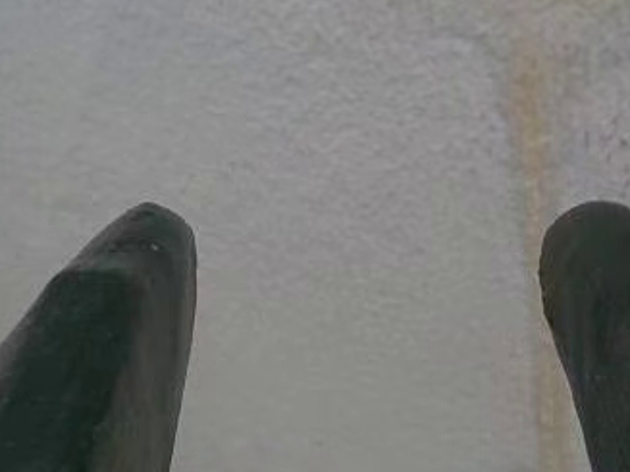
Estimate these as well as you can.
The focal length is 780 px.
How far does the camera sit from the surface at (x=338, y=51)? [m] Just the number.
0.157
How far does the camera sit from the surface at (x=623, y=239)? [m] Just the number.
0.092
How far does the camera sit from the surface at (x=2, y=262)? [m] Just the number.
0.312
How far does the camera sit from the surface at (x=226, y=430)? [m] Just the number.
0.288
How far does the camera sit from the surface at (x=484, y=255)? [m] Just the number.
0.168
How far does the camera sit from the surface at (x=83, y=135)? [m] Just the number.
0.227
